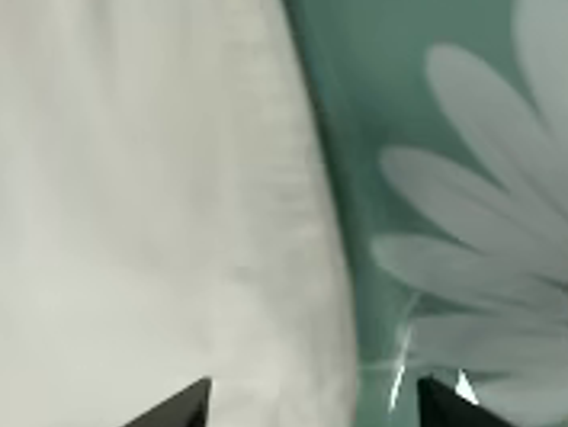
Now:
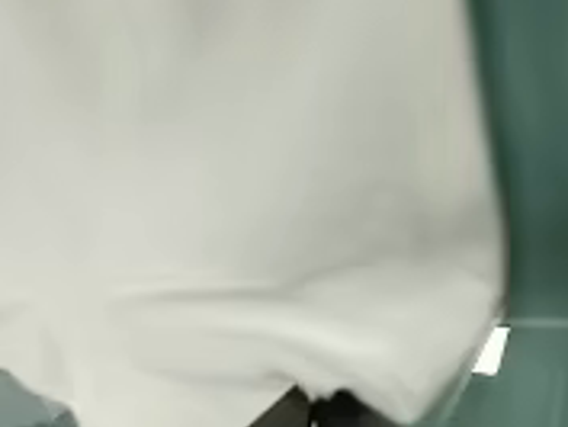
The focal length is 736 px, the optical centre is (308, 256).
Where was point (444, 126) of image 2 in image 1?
[213, 218]
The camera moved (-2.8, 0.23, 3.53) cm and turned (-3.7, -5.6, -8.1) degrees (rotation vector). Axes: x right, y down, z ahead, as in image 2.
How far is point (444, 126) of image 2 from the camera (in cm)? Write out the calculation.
In image 1: (213, 218)
Lens distortion: small
With the camera's turn undone = (213, 218) rotated by (3.7, 5.6, 8.1) degrees = (295, 163)
Shift in x = 295 - 444 = -149 px
Pixels from centre = 295 - 308 = -13 px
Depth = (focal length * move right - pixels from centre * move ahead) / shift = (736 * (-2.8) - (-13) * 3.53) / (-149) = (-2060.8 - (-45.89)) / (-149) = -2014.91 / (-149) = 13.5 cm
